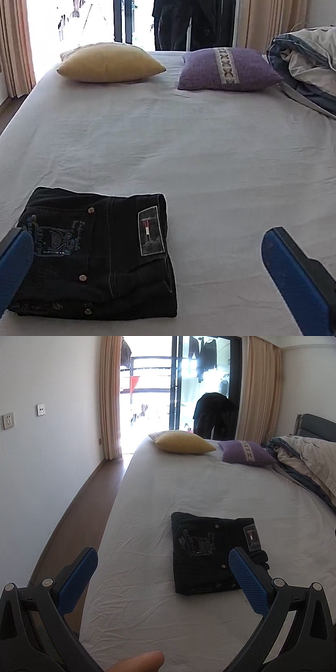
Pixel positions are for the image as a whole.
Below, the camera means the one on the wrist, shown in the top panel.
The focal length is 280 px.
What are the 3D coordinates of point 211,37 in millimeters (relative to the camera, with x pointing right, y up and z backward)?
(415, 1165, -2300)

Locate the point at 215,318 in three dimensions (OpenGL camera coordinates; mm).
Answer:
(71, -215, -352)

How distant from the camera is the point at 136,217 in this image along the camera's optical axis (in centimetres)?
44.9

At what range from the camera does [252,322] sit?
34.7cm

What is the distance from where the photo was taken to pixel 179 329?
0.34m

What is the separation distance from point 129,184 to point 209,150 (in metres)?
0.24

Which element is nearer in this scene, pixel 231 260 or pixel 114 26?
pixel 231 260

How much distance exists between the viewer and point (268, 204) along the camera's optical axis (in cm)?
55.8

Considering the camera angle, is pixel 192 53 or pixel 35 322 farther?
pixel 192 53

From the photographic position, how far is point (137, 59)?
1.07 m

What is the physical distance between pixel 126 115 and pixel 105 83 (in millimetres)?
317

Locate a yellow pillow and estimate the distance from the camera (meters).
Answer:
(111, 62), 1.031 meters

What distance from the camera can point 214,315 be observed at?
1.169ft

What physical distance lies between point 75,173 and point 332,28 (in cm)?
117.7

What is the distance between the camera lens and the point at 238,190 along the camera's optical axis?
0.59 m

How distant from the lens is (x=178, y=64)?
4.495 feet

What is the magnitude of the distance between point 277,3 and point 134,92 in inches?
81.32

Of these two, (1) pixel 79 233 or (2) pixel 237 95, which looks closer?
(1) pixel 79 233

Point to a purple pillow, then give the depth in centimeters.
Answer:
(228, 69), 107.1 centimeters
